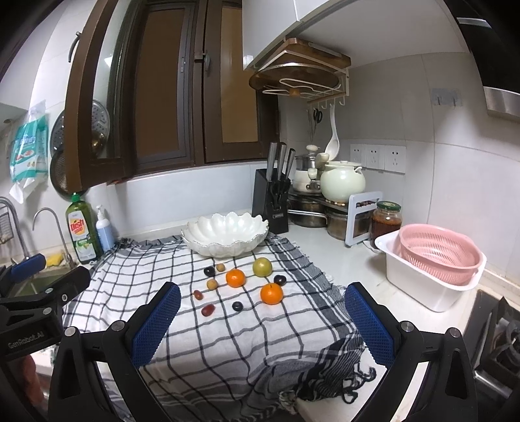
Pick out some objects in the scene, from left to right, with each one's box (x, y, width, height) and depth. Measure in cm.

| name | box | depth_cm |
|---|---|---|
| checkered cloth | [64, 234, 303, 187] | 27.4 |
| white scalloped bowl | [182, 212, 86, 46] | 71.9 |
| orange tangerine | [226, 268, 20, 20] | 43.7 |
| black knife block | [252, 168, 38, 66] | 69.0 |
| green round fruit | [253, 257, 20, 20] | 46.9 |
| glass jar | [371, 201, 31, 40] | 51.8 |

